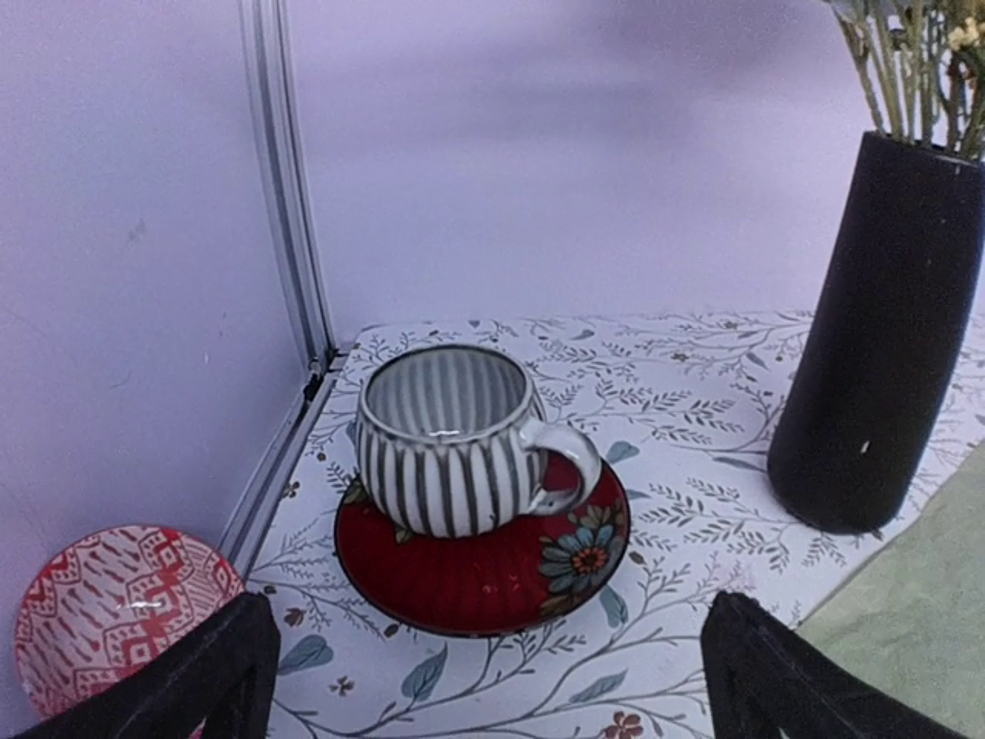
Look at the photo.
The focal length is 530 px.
Q1. Which side of the striped cup located at (456, 439), left or right in the camera view, faces away from the black vase located at (890, 319)?
A1. left

Q2. Suppose the image were accidentally flipped left-to-right. On which side of centre would the small patterned bowl located at (128, 588) then be, right or left?
A2. right

Q3. If this photo were mirrored by mistake, on which side of the black vase located at (890, 319) would the striped cup located at (456, 439) appear, right or left?
A3. right

Q4. To move the small patterned bowl located at (128, 588) farther from the middle of the picture, which way would it have to go, left or right?
A4. left

